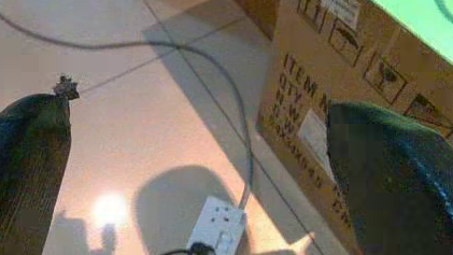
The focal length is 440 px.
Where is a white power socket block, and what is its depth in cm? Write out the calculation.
Position in the image: (220, 227)
Edge pixels: (192, 232), (236, 251)
Apparent span = √((236 - 192)² + (251 - 232)²) = 48 px
Actual span ≈ 7.7 cm
Distance from the camera = focal length · actual span / apparent span = 440 · 7.7 / 48 = 70.6 cm
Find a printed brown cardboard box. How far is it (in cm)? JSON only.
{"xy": [339, 47], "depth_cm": 51.7}
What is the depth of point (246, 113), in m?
0.880
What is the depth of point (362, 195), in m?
0.085
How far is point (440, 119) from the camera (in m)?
0.415
